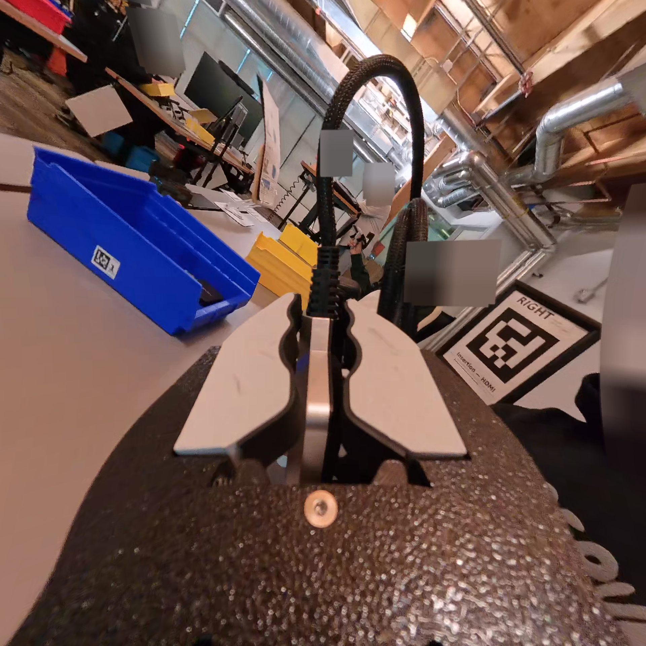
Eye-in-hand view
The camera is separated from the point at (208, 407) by 7 centimeters.
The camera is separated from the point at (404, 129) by 492 centimeters.
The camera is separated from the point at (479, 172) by 314 centimeters.
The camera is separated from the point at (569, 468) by 30 centimeters.
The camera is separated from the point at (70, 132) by 262 centimeters.
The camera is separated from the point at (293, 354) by 10 centimeters.
